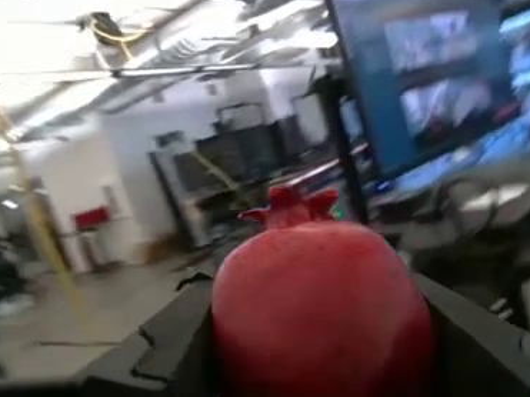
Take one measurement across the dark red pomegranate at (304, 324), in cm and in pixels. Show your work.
True span ≈ 3.9 cm
Edges: (215, 324), (430, 324)
Apparent span = 430 − 215 = 215 px
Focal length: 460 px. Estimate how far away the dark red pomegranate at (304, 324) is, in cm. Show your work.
Depth = focal length × true span / apparent span = 460 × 3.9 / 215 = 8.3 cm
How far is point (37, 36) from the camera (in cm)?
449.0
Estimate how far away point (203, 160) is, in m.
4.958
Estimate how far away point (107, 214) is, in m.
5.750
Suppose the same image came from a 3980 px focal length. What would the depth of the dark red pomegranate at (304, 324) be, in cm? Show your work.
Depth = focal length × true span / apparent span = 3980 × 3.9 / 215 = 72.2 cm
